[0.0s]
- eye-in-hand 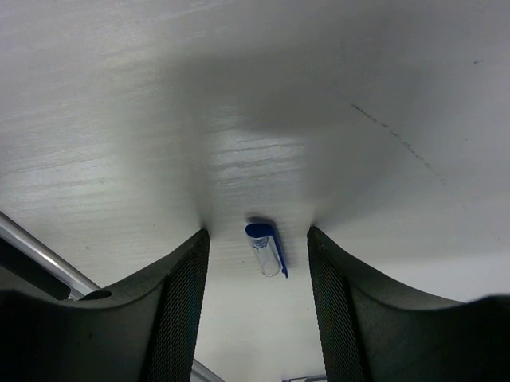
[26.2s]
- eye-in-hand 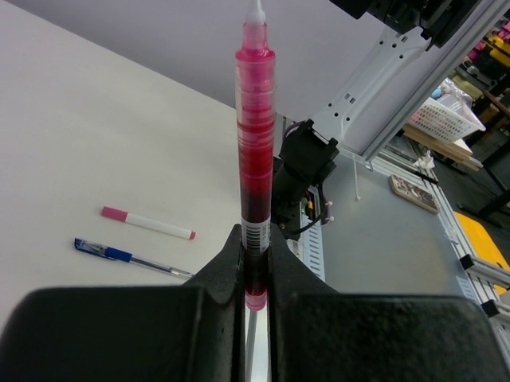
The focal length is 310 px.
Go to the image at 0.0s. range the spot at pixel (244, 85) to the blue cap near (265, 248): 8.1cm
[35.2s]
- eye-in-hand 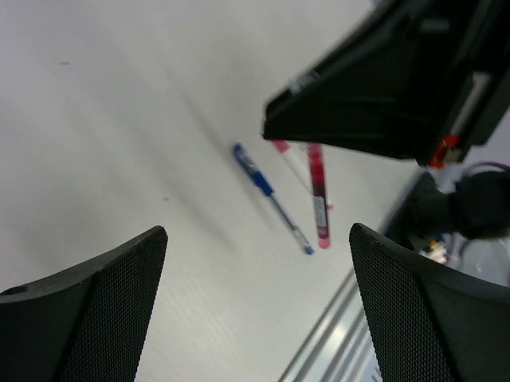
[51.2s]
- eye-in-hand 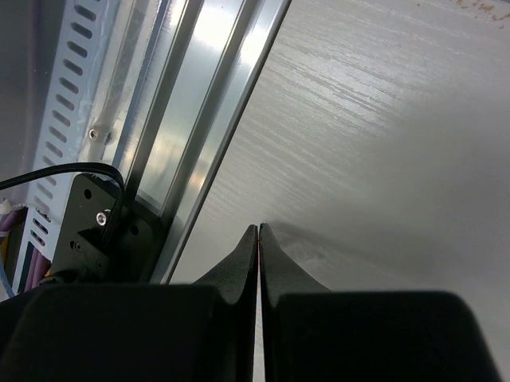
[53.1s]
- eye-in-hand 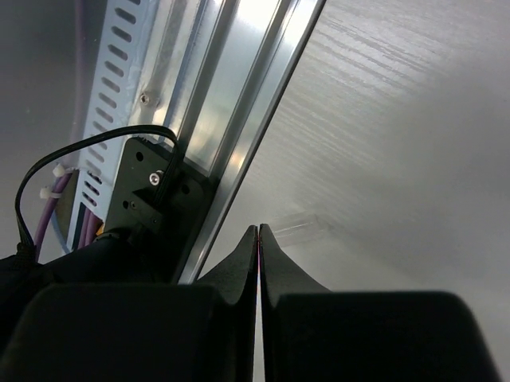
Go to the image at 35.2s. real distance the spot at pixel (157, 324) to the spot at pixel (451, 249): 51.5cm
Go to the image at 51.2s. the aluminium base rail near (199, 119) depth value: 16.3cm
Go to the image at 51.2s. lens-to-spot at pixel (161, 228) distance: 17.9cm
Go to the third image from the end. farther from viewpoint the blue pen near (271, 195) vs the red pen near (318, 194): the blue pen
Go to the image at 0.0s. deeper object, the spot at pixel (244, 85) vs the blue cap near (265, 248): the blue cap near (265, 248)
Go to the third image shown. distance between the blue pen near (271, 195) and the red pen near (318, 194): 14.1cm
